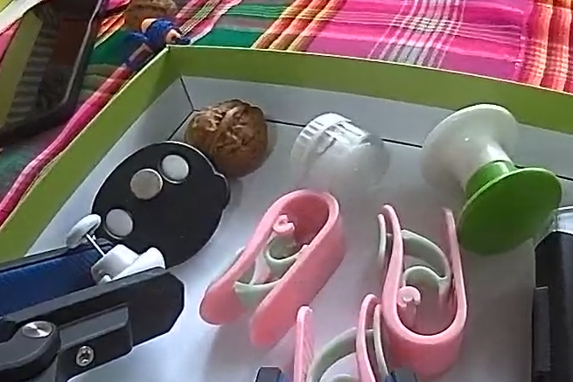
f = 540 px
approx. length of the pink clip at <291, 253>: 41 mm.
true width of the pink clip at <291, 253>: 24 mm.
